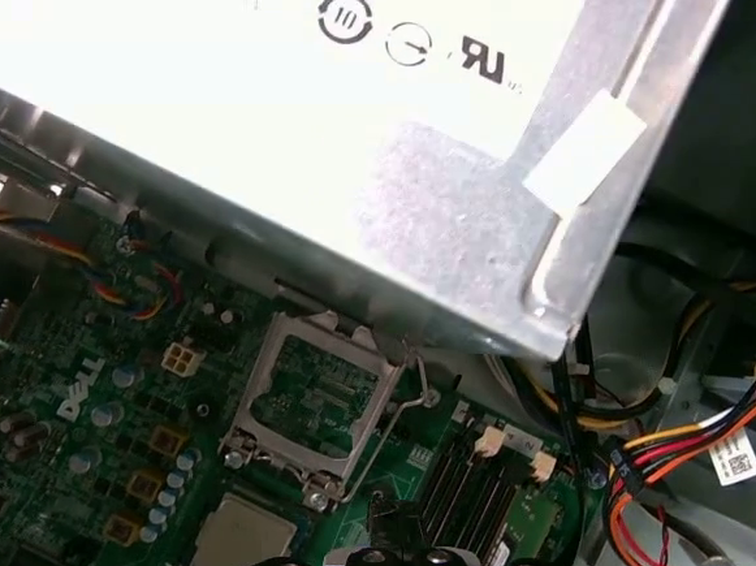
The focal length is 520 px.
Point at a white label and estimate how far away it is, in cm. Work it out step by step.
Pixel: (734, 456)
Edges: (715, 465), (752, 450)
Apparent size = sqrt((752 - 715)^2 + (465 - 450)^2) = 40 px
Physical size: about 1.2 cm
Distance from the camera = focal length * physical size / apparent size = 520 * 1.2 / 40 = 15.6 cm
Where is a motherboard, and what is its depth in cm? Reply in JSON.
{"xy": [188, 445], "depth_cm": 19.8}
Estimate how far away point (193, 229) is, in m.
0.167
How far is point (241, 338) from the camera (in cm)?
20.2
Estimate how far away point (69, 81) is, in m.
0.061
